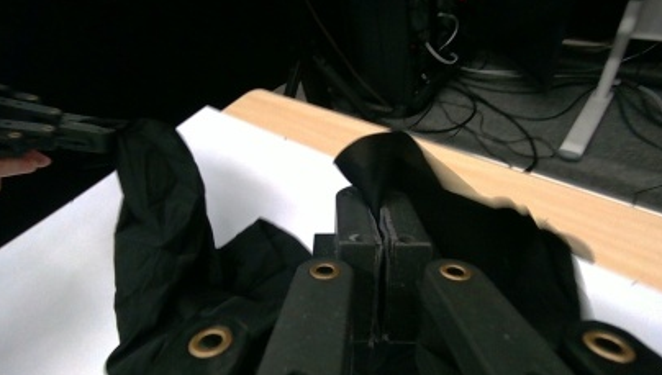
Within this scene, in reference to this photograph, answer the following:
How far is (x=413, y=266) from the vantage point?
7.6 cm

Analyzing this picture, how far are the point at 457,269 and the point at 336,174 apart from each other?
35.9 cm

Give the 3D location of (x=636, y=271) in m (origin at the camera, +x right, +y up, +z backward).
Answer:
(0.257, -0.070, -0.297)

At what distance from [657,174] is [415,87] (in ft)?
2.83

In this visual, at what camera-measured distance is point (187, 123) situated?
598 mm

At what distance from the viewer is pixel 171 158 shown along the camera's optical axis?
0.31m

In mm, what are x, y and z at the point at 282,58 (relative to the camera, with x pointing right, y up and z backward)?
(-194, 519, -1425)

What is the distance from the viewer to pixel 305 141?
52.0 cm

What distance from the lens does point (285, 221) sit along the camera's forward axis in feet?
1.29

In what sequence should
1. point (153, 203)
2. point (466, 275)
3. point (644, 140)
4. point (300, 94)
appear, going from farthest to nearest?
point (300, 94)
point (644, 140)
point (153, 203)
point (466, 275)

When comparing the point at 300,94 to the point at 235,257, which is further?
the point at 300,94

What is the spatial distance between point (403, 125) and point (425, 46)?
33.2cm

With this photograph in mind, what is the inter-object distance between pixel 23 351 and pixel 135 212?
218mm

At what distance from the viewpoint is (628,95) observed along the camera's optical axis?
4.510 ft

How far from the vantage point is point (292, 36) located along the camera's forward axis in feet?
4.60

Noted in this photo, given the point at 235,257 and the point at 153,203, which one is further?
the point at 235,257

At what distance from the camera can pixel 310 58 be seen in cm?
148.4

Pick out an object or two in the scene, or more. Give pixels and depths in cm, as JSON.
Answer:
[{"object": "cloth", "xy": [172, 261], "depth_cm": 28.8}]
